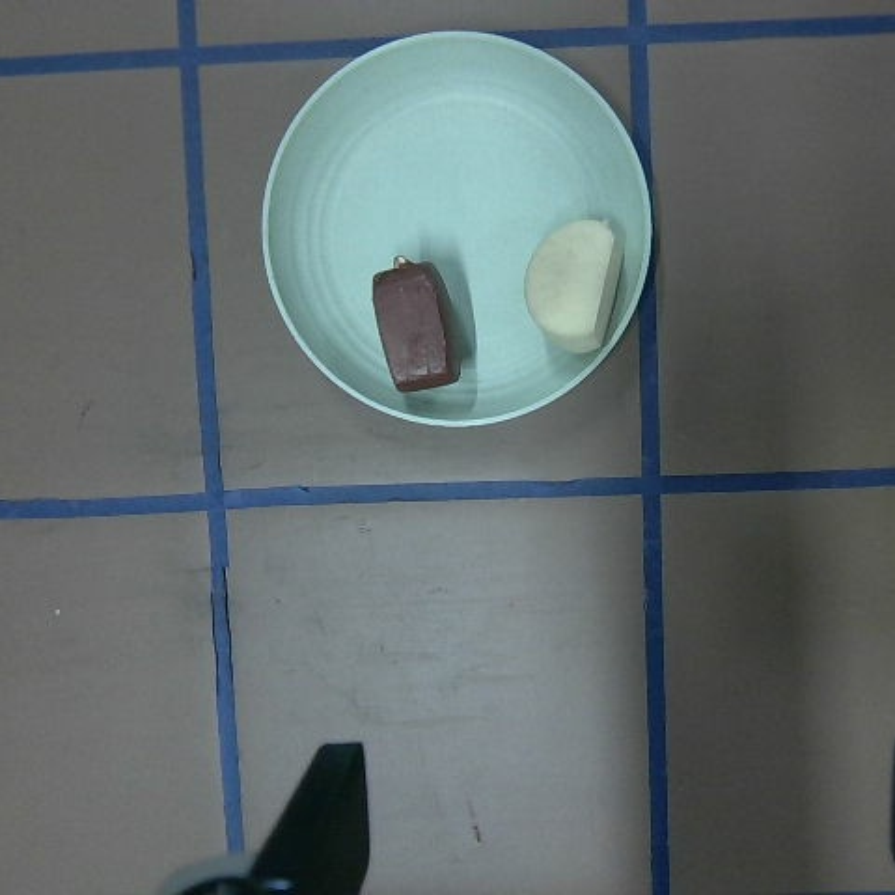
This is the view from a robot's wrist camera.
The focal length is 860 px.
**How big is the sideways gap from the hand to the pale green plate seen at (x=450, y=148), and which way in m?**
0.070 left

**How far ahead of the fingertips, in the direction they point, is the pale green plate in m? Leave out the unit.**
0.322

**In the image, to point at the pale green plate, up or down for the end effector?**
up

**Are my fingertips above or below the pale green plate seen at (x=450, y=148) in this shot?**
below

